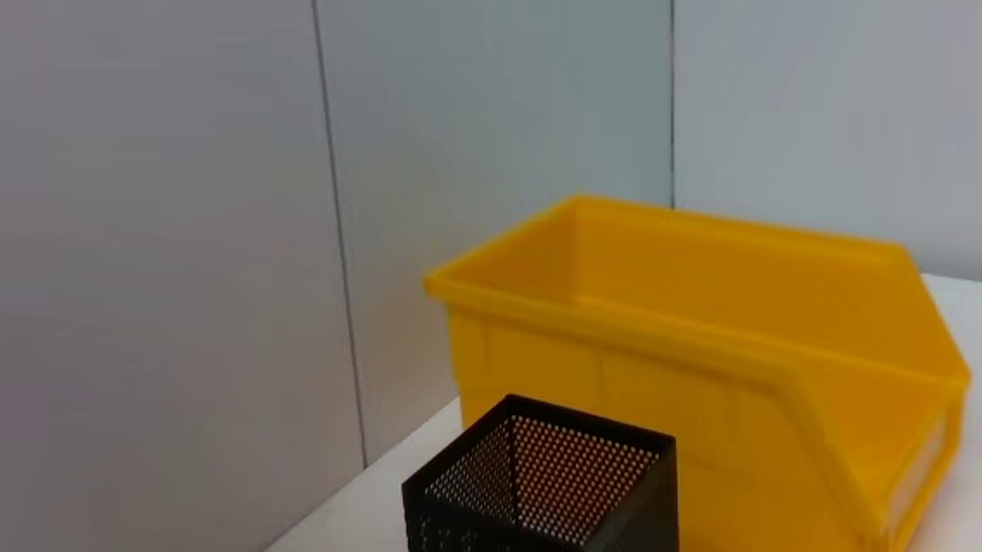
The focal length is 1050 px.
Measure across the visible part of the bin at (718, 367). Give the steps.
Real size ≈ 24.0 cm
Opposite edges: (452, 358), (960, 440)
Size in pixels = √((960 − 452)² + (440 − 358)²) = 515 px
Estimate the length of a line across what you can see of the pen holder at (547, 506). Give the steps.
Real size ≈ 9.6 cm
Opposite edges: (403, 501), (676, 501)
Size in pixels = 676 − 403 = 273 px
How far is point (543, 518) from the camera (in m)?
0.417
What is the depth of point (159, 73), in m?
0.428
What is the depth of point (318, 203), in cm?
51.2
